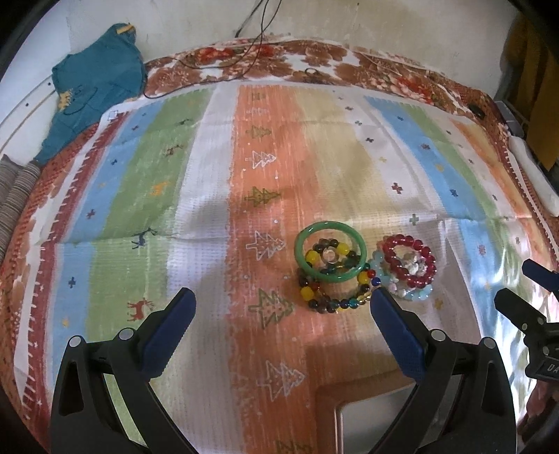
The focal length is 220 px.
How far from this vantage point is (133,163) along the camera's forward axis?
28.0cm

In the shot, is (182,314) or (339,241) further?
(339,241)

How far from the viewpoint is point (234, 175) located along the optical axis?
0.27 metres

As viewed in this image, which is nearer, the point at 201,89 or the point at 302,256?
the point at 302,256

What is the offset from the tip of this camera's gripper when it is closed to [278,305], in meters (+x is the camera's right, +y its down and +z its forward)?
(-0.004, 0.036, 0.063)

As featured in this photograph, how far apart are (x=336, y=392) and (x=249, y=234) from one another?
0.599 feet

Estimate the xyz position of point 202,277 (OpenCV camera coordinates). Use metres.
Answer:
(-0.080, 0.047, 0.198)

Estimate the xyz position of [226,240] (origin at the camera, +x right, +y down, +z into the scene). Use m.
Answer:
(-0.061, 0.011, 0.222)

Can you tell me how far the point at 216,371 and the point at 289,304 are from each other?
0.09 metres

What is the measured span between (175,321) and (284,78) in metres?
0.59

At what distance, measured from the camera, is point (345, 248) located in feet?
0.73

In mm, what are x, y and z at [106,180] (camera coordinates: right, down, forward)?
(-300, -85, 263)

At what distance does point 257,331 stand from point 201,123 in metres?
0.34

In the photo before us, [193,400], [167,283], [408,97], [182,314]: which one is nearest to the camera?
[182,314]

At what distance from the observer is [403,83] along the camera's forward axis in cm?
52.0

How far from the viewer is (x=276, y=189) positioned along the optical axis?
263mm

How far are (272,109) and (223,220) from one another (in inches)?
10.04

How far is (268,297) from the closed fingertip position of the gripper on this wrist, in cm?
7.3

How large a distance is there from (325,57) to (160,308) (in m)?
0.78

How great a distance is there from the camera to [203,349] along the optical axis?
0.16 metres

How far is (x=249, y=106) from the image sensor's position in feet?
1.19

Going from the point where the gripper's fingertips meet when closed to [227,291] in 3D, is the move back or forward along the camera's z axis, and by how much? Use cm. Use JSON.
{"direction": "forward", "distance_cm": 6.4}

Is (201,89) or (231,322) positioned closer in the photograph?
(231,322)

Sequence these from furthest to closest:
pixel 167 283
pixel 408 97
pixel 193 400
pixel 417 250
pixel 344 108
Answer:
pixel 408 97
pixel 344 108
pixel 417 250
pixel 167 283
pixel 193 400

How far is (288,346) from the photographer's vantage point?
17.2 cm

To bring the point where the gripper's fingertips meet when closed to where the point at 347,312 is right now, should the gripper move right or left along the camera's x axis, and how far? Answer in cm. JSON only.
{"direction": "right", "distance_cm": 6.3}

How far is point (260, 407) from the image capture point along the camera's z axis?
5.37 inches
